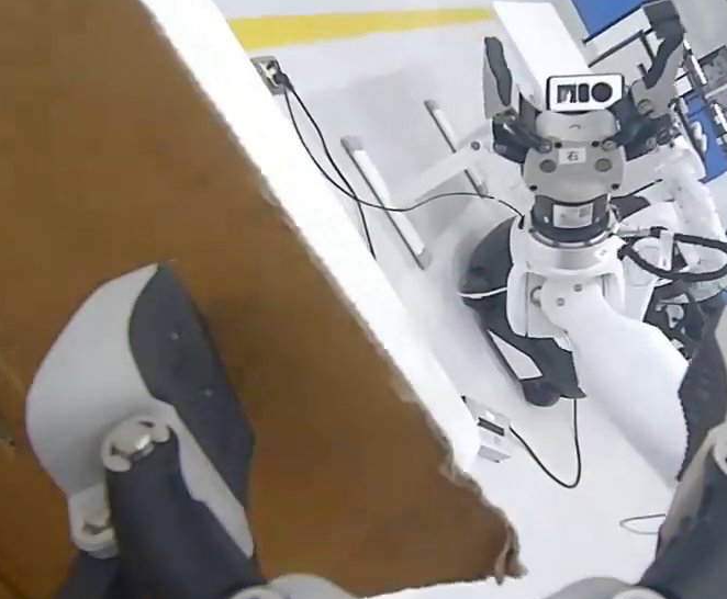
Say the depth of pixel <164, 394>.
[1] 0.37 metres [2] 0.19 metres [3] 0.09 metres [4] 0.74 metres
3
distance camera pixel <462, 259>
[1] 1.26 metres [2] 2.02 metres
2
Pixel <399, 115> is how far from the camera?
[1] 2.12 metres [2] 5.96 metres [3] 3.56 metres
1
Determine whether pixel <568, 439> or pixel <461, 438> is closer to the camera.
[1] pixel <461, 438> [2] pixel <568, 439>
1
Could you work out the distance between pixel <382, 250> and pixel <399, 115>?
[1] 0.50 metres [2] 0.73 metres
2
distance camera pixel <382, 250>
[1] 2.98 metres [2] 1.71 metres [3] 0.98 metres [4] 0.56 metres
2
